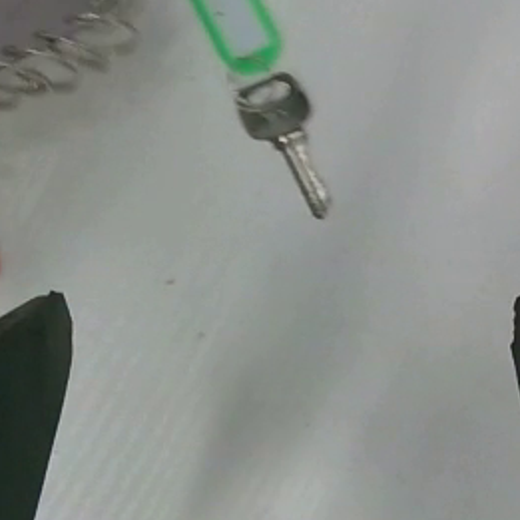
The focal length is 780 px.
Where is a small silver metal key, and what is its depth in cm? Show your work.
Position in the image: (271, 108)
Endpoints: (260, 82), (325, 212)
Size in the image = √((325 - 260)² + (212 - 82)²) = 145 px
True size ≈ 5.1 cm
Depth = focal length · true size / size in the image = 780 · 5.1 / 145 = 27.4 cm
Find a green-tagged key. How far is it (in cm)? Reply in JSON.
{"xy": [232, 10], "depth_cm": 27.4}
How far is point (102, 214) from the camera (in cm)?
25.8
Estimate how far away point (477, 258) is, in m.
0.28
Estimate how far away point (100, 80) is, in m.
0.26
